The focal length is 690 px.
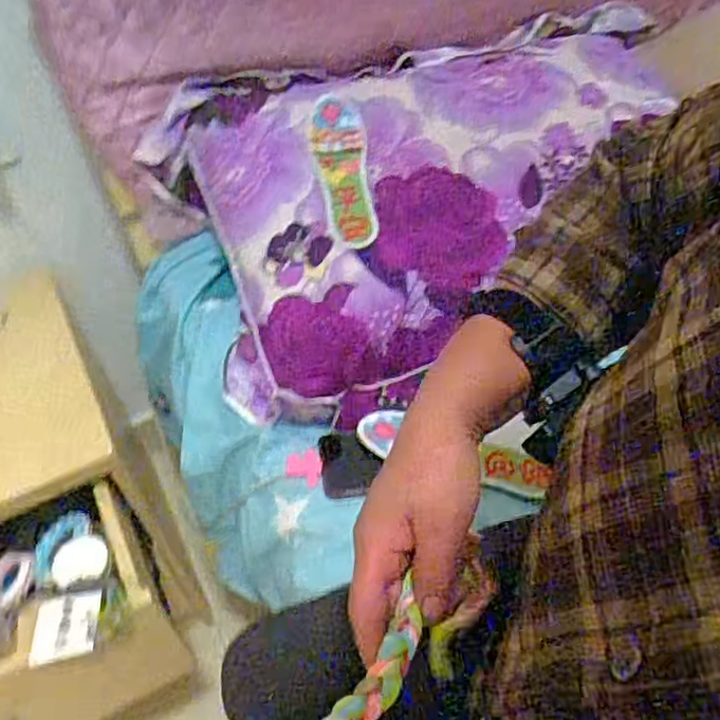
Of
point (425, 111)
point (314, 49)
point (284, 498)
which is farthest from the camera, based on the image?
point (314, 49)

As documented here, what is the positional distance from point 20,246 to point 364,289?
53.2 centimetres

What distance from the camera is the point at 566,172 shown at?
2.821 ft

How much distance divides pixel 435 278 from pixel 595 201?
0.397m

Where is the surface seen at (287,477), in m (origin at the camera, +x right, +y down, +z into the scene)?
(-0.075, 0.121, 0.707)

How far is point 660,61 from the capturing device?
1.197m

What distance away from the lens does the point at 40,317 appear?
1022mm

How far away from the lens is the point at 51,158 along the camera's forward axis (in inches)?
34.83

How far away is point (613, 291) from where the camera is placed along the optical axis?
381 mm

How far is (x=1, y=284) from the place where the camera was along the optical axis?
0.994 metres

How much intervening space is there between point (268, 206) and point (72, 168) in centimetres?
28.5

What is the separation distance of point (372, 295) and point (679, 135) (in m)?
0.437

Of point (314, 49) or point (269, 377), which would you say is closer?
point (269, 377)

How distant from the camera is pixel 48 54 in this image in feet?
2.623

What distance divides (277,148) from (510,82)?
348 millimetres

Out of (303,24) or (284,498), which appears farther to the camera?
(303,24)

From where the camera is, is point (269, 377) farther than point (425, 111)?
No

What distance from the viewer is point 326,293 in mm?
762

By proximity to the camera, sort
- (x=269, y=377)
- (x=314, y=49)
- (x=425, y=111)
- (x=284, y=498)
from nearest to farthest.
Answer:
(x=284, y=498), (x=269, y=377), (x=425, y=111), (x=314, y=49)

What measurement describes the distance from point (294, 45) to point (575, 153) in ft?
1.389

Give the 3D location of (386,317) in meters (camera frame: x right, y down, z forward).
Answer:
(0.030, -0.047, 0.769)

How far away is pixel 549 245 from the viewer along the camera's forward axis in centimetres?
38.7

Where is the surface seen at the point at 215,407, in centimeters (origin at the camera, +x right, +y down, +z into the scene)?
(-16.3, 5.4, 78.0)
